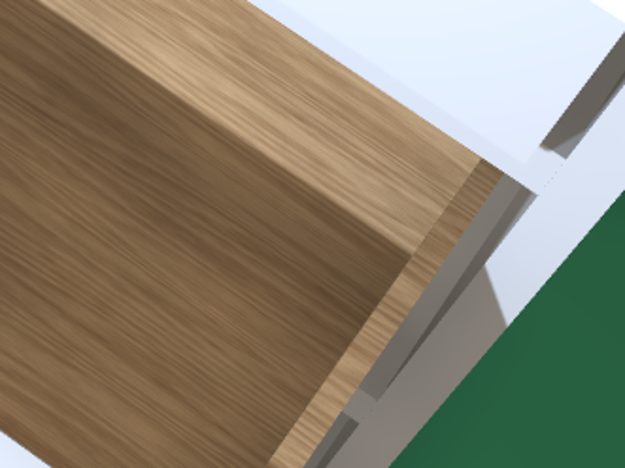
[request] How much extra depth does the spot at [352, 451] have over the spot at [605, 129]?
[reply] Around 14.6 cm.
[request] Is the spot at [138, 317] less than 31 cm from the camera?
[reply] No.
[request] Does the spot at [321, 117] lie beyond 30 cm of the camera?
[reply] Yes.
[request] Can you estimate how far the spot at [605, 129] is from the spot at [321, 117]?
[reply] Around 11.6 cm.
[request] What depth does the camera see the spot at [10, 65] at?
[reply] Around 60.5 cm.
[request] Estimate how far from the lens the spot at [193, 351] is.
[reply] Around 56.4 cm.
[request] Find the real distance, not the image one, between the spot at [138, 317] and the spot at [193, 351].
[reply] Around 2.1 cm.
